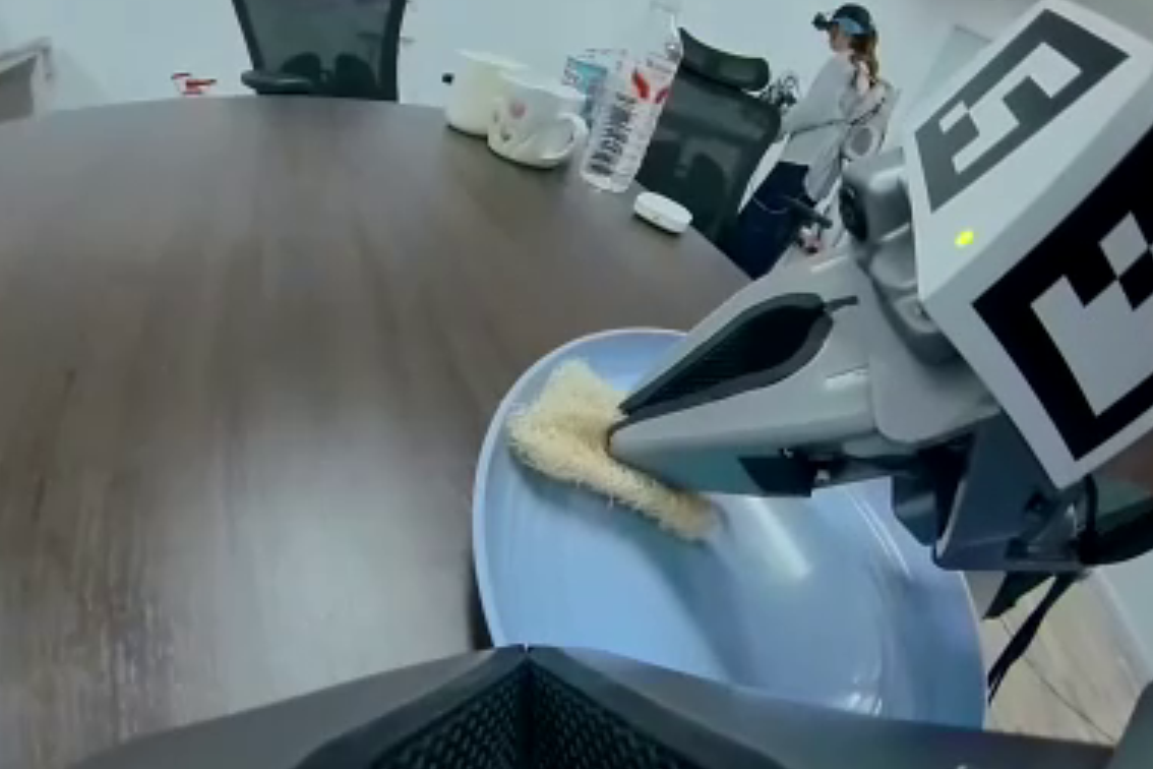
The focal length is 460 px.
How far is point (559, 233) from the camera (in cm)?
38.4
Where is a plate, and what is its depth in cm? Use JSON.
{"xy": [761, 575], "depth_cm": 18.5}
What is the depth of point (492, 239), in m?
0.34
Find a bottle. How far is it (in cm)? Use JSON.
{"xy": [605, 114], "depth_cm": 45.4}
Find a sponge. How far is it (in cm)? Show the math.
Location: (605, 459)
Edges: (536, 396), (691, 539)
Apparent span = √((691 − 536)² + (539 − 396)²) = 211 px
True span ≈ 8.8 cm
Distance from the camera = focal length × true span ÷ apparent span = 460 × 8.8 ÷ 211 = 19.2 cm
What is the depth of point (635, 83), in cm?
42.1
